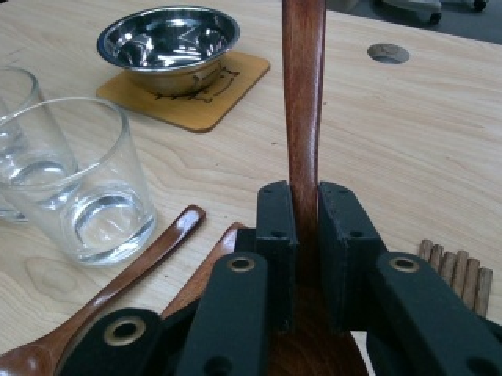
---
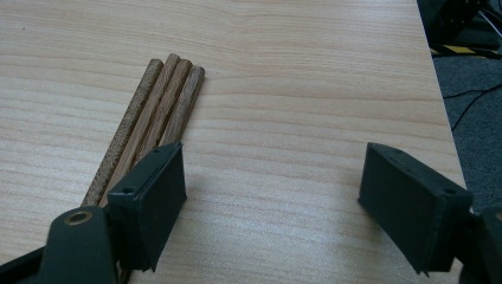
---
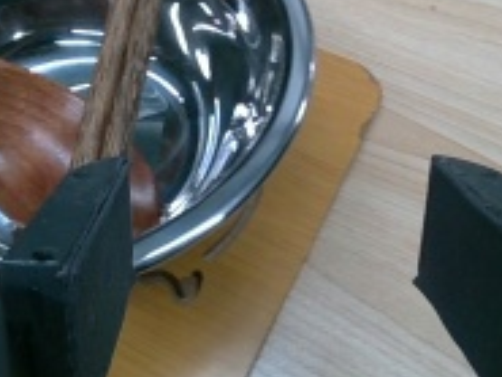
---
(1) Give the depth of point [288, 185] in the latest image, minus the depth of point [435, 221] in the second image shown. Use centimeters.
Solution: 11.4 centimeters
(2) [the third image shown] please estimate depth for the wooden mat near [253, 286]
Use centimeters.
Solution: approx. 15.9 centimeters
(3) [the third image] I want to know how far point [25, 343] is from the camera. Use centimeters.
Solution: approx. 7.0 centimeters
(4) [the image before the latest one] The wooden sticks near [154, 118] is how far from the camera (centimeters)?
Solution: approx. 11.5 centimeters
